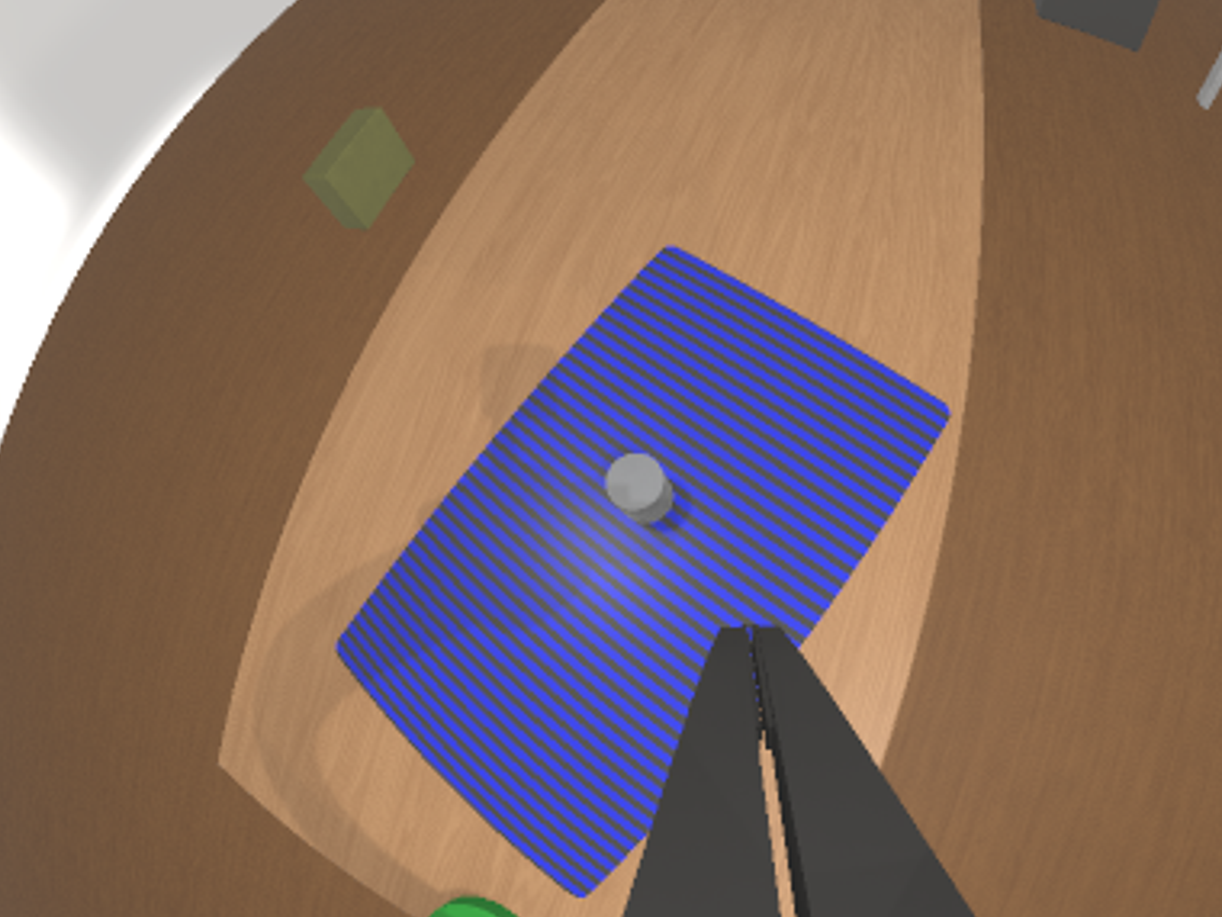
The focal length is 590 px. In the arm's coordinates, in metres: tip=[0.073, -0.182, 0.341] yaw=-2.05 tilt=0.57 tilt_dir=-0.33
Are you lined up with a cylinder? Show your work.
Cylinder: at (638, 487)
Where the gripper would land: (759, 641)
Error right in the picture ≈ -0.075 m
Error up in the picture ≈ 0.101 m
Picture right, in the arm's axes = (cos(yaw), sin(yaw)) = (cos(-2.05), sin(-2.05)) = (-0.461, -0.887)
Picture up, in the arm's axes = (-sin(yaw), cos(yaw)) = (0.887, -0.461)
Move = error right × picture right + error up × picture up = -0.075 × (-0.461, -0.887) + 0.101 × (0.887, -0.461) = (0.124, 0.020) m
New position = tip + move = (0.073, -0.182) + (0.124, 0.020) = (0.197, -0.162) m
Distance to move = √(0.124² + 0.020²) = 0.126 m
Lined up (within 0.02 m)? 0.126 ≥ 0.02, so no
